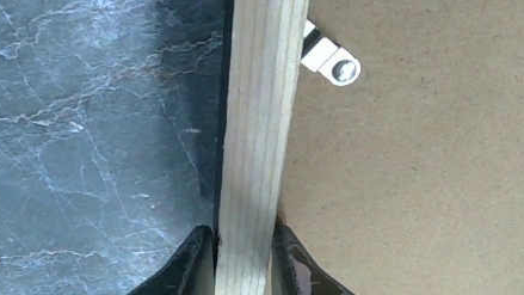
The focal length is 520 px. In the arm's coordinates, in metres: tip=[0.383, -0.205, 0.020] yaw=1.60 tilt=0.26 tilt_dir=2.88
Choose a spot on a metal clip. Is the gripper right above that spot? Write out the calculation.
Metal clip: pixel (326, 57)
Where the gripper would land: (241, 236)
Error right in the picture ≈ 0.022 m
Error up in the picture ≈ 0.053 m
Picture right, in the arm's axes = (cos(yaw), sin(yaw)) = (cos(1.60), sin(1.60)) = (-0.029, 1.000)
Picture up, in the arm's axes = (-sin(yaw), cos(yaw)) = (-1.000, -0.029)
Move = error right · picture right + error up · picture up = 0.022 · (-0.029, 1.000) + 0.053 · (-1.000, -0.029) = (-0.054, 0.020) m
Target = tip + move = (0.383, -0.205) + (-0.054, 0.020) = (0.329, -0.185) m
Distance to move = √((-0.054)² + 0.020²) = 0.058 m
Lined up (within 0.02 m)? 0.058 ≥ 0.02, so no
